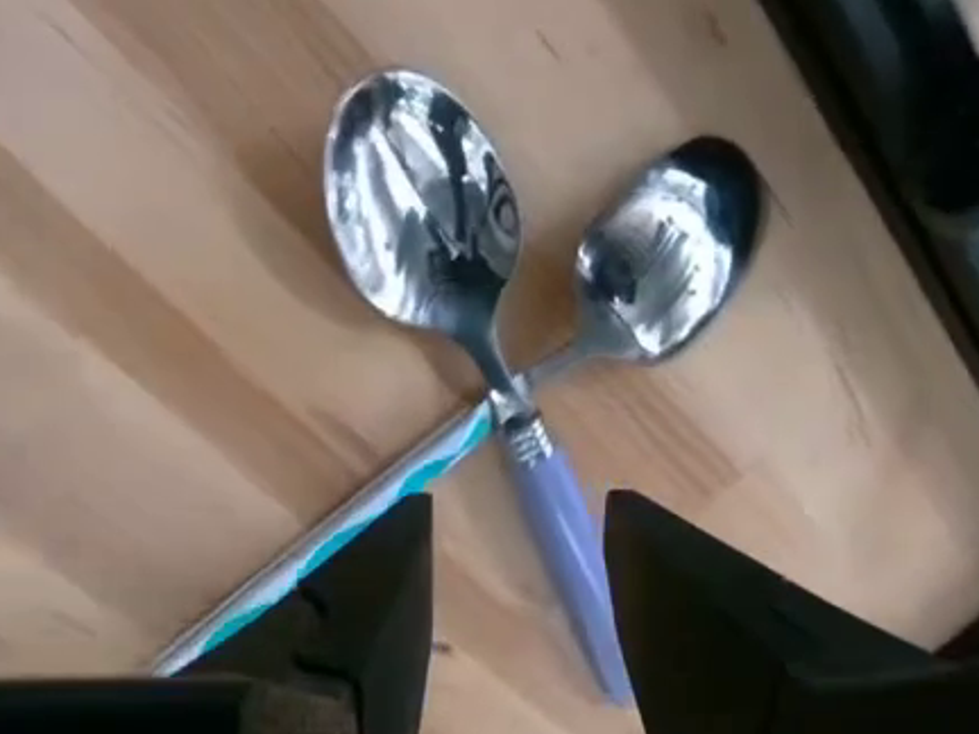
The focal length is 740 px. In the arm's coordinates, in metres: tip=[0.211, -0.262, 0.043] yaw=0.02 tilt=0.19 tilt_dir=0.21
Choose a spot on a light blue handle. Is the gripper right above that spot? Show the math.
Light blue handle: at (556, 508)
Spot straight below the gripper: (456, 398)
Gap right in the picture ≈ 0.023 m
Gap up in the picture ≈ -0.026 m
Picture right, in the arm's axes = (cos(yaw), sin(yaw)) = (cos(0.02), sin(0.02)) = (1.000, 0.020)
Picture up, in the arm's axes = (-sin(yaw), cos(yaw)) = (-0.020, 1.000)
Move = gap right × picture right + gap up × picture up = 0.023 × (1.000, 0.020) + (-0.026) × (-0.020, 1.000) = (0.024, -0.026) m
New position = tip + move = (0.211, -0.262) + (0.024, -0.026) = (0.235, -0.288) m
Length of the move = √(0.024² + (-0.026)²) = 0.035 m
Lined up (within 0.02 m)? 0.035 ≥ 0.02, so no
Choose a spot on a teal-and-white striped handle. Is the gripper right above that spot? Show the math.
Teal-and-white striped handle: at (454, 440)
Spot straight below the gripper: (456, 398)
Gap right in the picture ≈ 0.000 m
Gap up in the picture ≈ -0.008 m
Picture right, in the arm's axes = (cos(yaw), sin(yaw)) = (cos(0.02), sin(0.02)) = (1.000, 0.020)
Picture up, in the arm's axes = (-sin(yaw), cos(yaw)) = (-0.020, 1.000)
Move = gap right × picture right + gap up × picture up = 0.000 × (1.000, 0.020) + (-0.008) × (-0.020, 1.000) = (0.000, -0.008) m
New position = tip + move = (0.211, -0.262) + (0.000, -0.008) = (0.211, -0.270) m
Length of the move = √(0.000² + (-0.008)²) = 0.008 m
Lined up (within 0.02 m)? 0.008 < 0.02, so yes
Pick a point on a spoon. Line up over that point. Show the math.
Spoon: at (696, 191)
Spot straight below the gripper: (456, 398)
Gap right in the picture ≈ 0.050 m
Gap up in the picture ≈ 0.045 m
Picture right, in the arm's axes = (cos(yaw), sin(yaw)) = (cos(0.02), sin(0.02)) = (1.000, 0.020)
Picture up, in the arm's axes = (-sin(yaw), cos(yaw)) = (-0.020, 1.000)
Move = gap right × picture right + gap up × picture up = 0.050 × (1.000, 0.020) + 0.045 × (-0.020, 1.000) = (0.049, 0.046) m
New position = tip + move = (0.211, -0.262) + (0.049, 0.046) = (0.260, -0.216) m
Length of the move = √(0.049² + 0.046²) = 0.067 m
Lined up already (within 0.02 m)? 0.067 ≥ 0.02, so no
